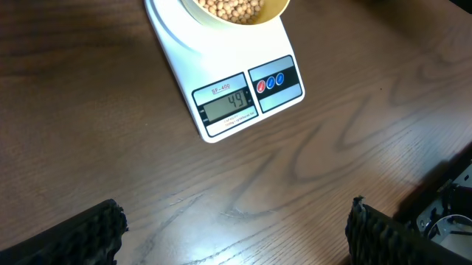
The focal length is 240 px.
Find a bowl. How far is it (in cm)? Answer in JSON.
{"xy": [218, 23], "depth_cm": 21.4}
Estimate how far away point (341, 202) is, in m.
0.35
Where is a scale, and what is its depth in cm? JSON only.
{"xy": [234, 68], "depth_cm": 27.5}
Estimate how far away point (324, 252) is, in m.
0.34
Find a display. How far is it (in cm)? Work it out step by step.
Position in the image: (231, 102)
Edge pixels: (206, 113), (244, 97)
Apparent span = √((244 - 206)² + (113 - 97)²) = 41 px
True span ≈ 4.9 cm
Distance from the camera = focal length · true span / apparent span = 240 · 4.9 / 41 = 28.7 cm
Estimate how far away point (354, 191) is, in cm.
36.5
